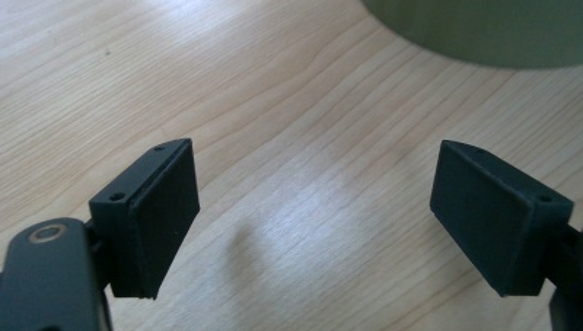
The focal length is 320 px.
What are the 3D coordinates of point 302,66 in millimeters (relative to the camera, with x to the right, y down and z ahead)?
(6, -50, 159)

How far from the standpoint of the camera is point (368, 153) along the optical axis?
0.436 feet

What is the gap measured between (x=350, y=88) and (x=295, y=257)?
8.2 centimetres

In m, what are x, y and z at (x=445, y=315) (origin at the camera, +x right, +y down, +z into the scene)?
(0.051, 0.050, 0.103)

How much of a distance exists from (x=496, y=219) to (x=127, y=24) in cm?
21.2

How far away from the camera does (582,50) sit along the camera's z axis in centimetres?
13.1

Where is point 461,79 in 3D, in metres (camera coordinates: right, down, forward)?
(0.079, -0.040, 0.145)

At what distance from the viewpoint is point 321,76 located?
0.15 m

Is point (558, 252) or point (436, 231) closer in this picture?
point (558, 252)

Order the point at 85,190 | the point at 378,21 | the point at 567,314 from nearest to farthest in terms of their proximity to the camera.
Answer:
the point at 567,314 → the point at 85,190 → the point at 378,21

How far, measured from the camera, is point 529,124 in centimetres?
13.0

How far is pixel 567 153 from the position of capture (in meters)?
0.12

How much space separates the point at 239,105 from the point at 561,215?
0.13m

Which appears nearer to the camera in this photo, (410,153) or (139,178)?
(139,178)

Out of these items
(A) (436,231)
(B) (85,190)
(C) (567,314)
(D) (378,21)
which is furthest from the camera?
(D) (378,21)

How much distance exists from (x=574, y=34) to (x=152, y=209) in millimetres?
164

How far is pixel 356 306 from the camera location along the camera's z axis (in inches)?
4.24

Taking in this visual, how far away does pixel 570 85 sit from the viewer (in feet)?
0.45

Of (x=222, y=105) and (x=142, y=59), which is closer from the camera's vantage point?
(x=222, y=105)

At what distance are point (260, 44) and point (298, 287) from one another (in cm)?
12.4

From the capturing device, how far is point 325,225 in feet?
0.40

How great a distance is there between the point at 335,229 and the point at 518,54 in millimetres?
110

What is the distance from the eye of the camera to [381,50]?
15.8 cm
